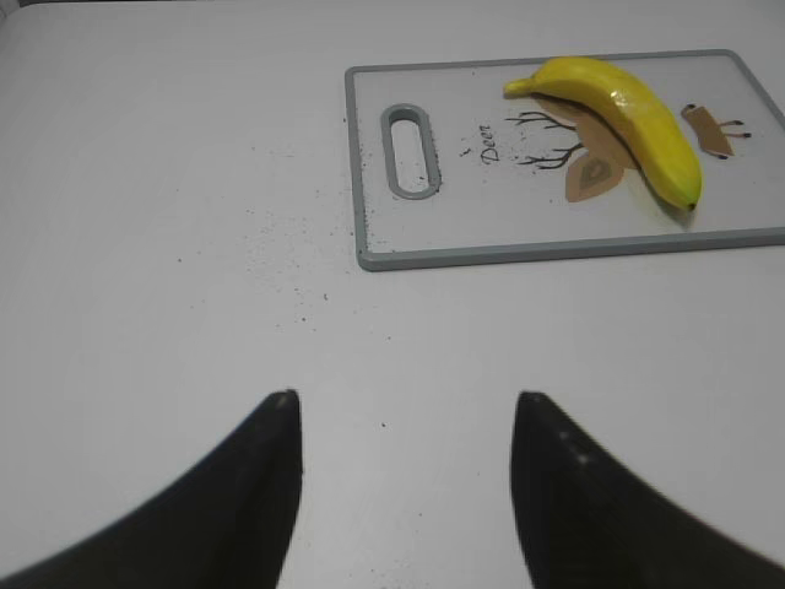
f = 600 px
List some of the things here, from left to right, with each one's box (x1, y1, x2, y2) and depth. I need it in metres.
1. gray cutting board: [346, 50, 785, 270]; 0.445 m
2. yellow banana: [504, 58, 702, 210]; 0.440 m

